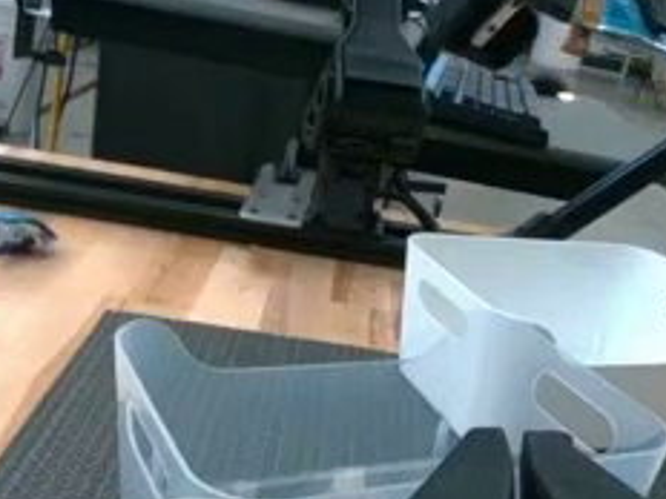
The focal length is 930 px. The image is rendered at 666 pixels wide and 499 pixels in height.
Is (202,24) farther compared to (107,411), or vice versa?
(202,24)

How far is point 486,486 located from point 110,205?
2.255ft

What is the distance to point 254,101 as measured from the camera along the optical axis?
1.15m

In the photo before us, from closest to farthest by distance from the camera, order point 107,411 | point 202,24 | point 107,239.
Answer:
point 107,411
point 107,239
point 202,24

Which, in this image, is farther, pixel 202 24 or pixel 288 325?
pixel 202 24

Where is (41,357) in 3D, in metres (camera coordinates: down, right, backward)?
(0.061, -0.161, -0.534)

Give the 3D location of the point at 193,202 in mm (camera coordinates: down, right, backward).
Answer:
(-38, -112, -782)

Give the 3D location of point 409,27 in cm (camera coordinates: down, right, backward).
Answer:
(-16.1, 5.7, -68.4)

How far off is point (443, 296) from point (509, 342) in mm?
60

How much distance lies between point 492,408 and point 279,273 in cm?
27.8

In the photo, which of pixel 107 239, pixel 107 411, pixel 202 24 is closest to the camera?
pixel 107 411

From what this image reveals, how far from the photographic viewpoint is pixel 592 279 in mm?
608

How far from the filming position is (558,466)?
0.298ft

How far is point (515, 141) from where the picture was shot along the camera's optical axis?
892mm

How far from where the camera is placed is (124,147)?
3.889ft

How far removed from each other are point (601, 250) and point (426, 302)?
168 mm

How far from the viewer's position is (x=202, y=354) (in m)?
0.57

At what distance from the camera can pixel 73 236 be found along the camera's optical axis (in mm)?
687

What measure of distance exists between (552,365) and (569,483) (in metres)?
0.34

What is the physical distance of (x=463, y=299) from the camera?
0.47m

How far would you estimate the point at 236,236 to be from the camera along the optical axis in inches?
29.35

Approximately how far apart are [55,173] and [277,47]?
10.60 inches
